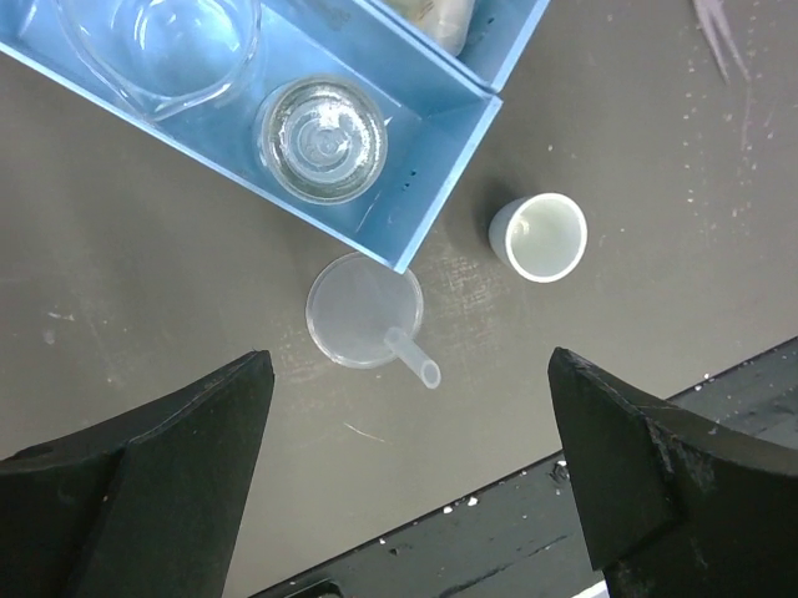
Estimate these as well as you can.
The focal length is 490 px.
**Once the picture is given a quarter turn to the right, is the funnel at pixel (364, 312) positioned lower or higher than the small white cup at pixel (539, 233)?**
Higher

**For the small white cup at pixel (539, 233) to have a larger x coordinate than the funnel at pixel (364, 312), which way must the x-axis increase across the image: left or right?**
Right

